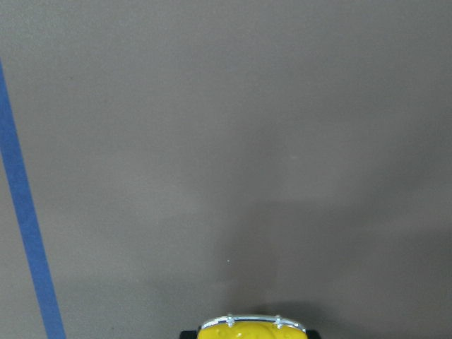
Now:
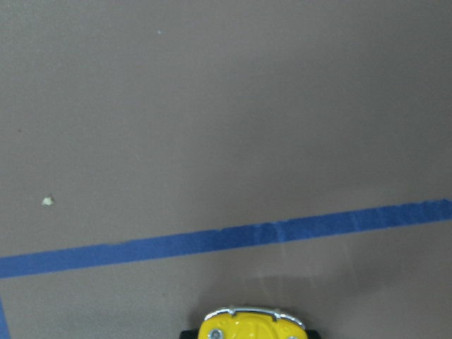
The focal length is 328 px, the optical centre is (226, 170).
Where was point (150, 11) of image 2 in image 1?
[219, 240]
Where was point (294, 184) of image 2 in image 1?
out of view
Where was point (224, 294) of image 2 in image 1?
out of view
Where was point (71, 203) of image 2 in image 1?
out of view
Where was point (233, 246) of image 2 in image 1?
out of view
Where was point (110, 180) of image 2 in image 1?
out of view
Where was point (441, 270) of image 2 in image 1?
out of view
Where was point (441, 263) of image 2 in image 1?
out of view
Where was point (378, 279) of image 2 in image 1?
out of view
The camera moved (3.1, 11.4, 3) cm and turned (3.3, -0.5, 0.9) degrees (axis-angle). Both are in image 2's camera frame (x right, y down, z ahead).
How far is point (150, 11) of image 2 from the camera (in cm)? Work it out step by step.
Match in image 1: (219, 240)
Lens distortion: small
Corrected for the turn = (219, 240) rotated by (-3.3, 0.5, -0.9) degrees = (223, 260)
Shift in y = 260 - 11 = 249 px
Pixels from centre = 260 - 170 = 90 px
Depth = (focal length * move down - pixels from centre * move ahead) / shift = (328 * 11.4 - 90 * 3) / 249 = (3739.2 - 270) / 249 = 3469.2 / 249 = 13.9 cm
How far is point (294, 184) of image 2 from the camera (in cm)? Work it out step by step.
Match in image 1: out of view, so can't triangulate
Estimated depth ≈ 14.8 cm
